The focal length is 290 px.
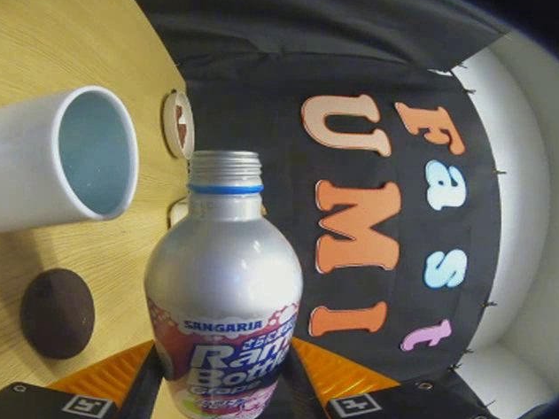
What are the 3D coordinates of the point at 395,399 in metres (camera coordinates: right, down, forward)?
(0.046, 0.071, 0.070)

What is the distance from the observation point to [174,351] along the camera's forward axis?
3.86 inches

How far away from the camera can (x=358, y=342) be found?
74.4 cm

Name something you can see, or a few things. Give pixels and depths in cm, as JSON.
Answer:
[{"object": "bottle", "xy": [222, 291], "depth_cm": 9.1}]

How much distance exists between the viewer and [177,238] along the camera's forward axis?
10.0 cm

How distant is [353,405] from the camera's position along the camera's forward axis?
0.227ft

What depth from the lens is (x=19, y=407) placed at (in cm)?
3.4

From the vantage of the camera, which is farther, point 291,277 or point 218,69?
point 218,69

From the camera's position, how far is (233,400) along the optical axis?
0.107 meters

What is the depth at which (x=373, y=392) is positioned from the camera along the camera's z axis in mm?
76

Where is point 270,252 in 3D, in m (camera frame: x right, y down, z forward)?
(-0.003, 0.018, 0.105)

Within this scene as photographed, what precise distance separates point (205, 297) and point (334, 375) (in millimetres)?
69

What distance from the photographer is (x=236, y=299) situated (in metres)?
0.092

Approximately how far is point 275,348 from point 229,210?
7.0 centimetres

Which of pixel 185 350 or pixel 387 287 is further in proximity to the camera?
pixel 387 287

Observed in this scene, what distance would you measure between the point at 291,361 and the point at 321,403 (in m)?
0.045

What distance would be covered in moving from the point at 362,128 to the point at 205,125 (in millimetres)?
447

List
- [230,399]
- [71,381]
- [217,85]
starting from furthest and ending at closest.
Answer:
[217,85] > [230,399] > [71,381]
